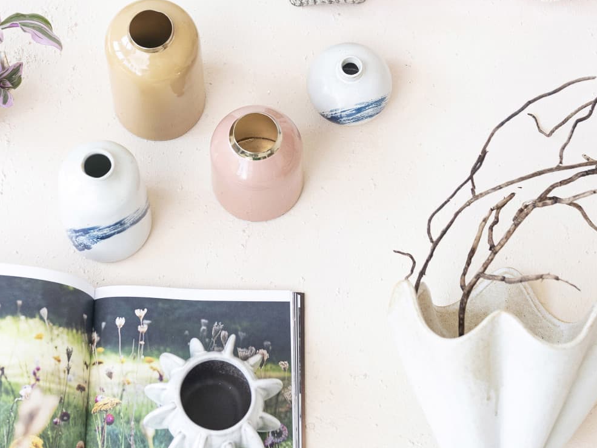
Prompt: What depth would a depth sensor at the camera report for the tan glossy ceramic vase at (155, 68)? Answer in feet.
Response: It's roughly 4.3 ft from the lens.

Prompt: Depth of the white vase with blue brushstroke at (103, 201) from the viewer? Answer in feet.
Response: 4.2 ft from the camera.

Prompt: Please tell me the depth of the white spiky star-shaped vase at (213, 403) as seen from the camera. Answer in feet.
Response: Roughly 4.2 ft.

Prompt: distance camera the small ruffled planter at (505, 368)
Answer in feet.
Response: About 4.0 ft.

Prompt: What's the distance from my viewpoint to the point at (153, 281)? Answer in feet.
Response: Close to 4.5 ft.

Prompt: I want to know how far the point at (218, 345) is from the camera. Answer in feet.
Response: Roughly 4.3 ft from the viewpoint.

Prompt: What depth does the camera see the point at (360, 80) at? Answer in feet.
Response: It's 4.5 ft away.

